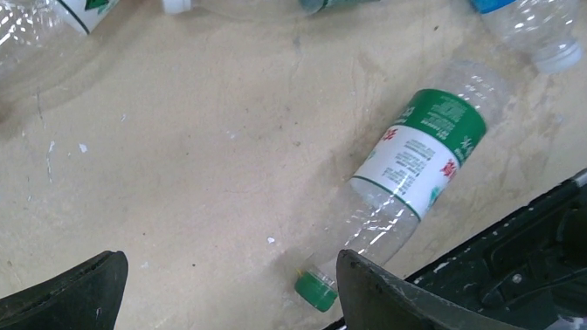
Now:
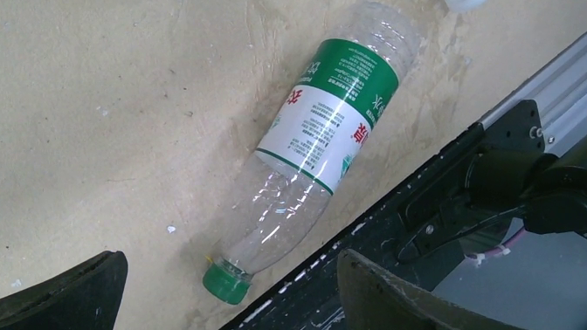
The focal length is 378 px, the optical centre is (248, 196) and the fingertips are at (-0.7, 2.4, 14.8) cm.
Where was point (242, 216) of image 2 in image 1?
[332, 237]
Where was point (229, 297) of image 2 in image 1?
[318, 302]
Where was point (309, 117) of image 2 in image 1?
[403, 151]
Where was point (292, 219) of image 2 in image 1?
[380, 240]
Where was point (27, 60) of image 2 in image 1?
[184, 92]
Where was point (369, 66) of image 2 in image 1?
[460, 111]
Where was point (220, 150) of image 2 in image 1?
[319, 177]
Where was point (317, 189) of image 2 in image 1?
[407, 212]
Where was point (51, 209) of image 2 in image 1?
[181, 208]
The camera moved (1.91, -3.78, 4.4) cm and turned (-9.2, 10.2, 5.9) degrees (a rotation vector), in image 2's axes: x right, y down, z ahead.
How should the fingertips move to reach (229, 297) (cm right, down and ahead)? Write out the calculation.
Same point in image 1: (318, 302)
Lens distortion: small
With the camera's turn undone = (318, 302) rotated by (9.2, -10.2, -5.9) degrees = (256, 234)
Shift in y = 234 - 297 = -63 px
Pixels from centre = 234 - 196 = 38 px
Depth = (focal length · move down - pixels from centre · move ahead) / shift = (378 · (-3.78) - 38 · 4.4) / (-63) = (-1428.84 - 167.2) / (-63) = -1596.04 / (-63) = 25.3 cm
Right of the camera = (x - centre x) · depth / focal length = (229 - 248) · 25.3 / 378 = -1.3 cm
Down from the camera = (y - centre y) · depth / focal length = (297 - 196) · 25.3 / 378 = 6.8 cm
From the fingertips = (right, down, depth) - fingertips = (-1.3, 6.8, 25.3) - (-0.7, 2.4, 14.8) = (-0.6, 4.4, 10.5) cm
If I closed now, would that point be between the fingertips? no
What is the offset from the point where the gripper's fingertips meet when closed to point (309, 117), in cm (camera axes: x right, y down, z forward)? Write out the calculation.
Same point in image 1: (403, 151)
Lens distortion: small
With the camera's turn undone = (403, 151) rotated by (9.2, -10.2, -5.9) degrees = (325, 80)
Shift in y = 80 - 117 = -37 px
Pixels from centre = 80 - 196 = -116 px
Depth = (focal length · move down - pixels from centre · move ahead) / shift = (378 · (-3.78) - (-116) · 4.4) / (-37) = (-1428.84 - (-510.4)) / (-37) = -918.44 / (-37) = 24.8 cm
Right of the camera = (x - centre x) · depth / focal length = (309 - 248) · 24.8 / 378 = 4.0 cm
Down from the camera = (y - centre y) · depth / focal length = (117 - 196) · 24.8 / 378 = -5.2 cm
From the fingertips = (right, down, depth) - fingertips = (4.0, -5.2, 24.8) - (-0.7, 2.4, 14.8) = (4.7, -7.6, 10.0) cm
If I closed now, would that point be between the fingertips? no
